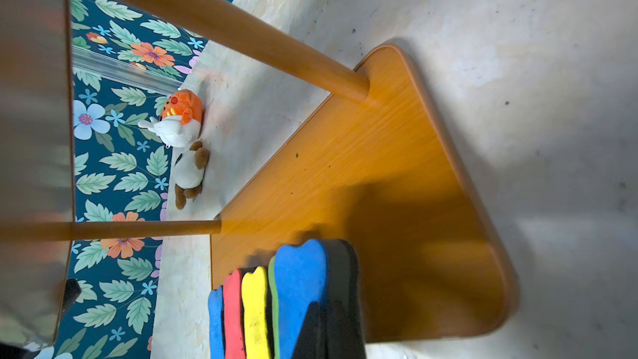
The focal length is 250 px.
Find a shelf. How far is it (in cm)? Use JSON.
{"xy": [374, 172], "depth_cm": 13.7}
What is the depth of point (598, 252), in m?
0.077
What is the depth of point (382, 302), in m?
0.124
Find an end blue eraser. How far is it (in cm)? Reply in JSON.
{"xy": [299, 283], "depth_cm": 11.0}
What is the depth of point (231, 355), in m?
0.192
